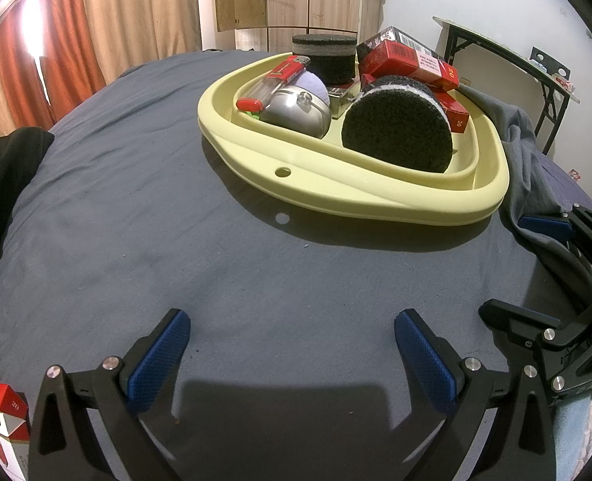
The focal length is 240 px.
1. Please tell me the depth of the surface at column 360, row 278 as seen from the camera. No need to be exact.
roughly 13 cm
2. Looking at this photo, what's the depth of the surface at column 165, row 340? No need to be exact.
roughly 9 cm
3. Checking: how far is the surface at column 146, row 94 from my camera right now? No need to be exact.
roughly 28 cm
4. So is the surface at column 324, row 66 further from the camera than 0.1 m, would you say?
yep
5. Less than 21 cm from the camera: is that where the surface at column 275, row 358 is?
yep
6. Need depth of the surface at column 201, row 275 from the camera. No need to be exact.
roughly 12 cm
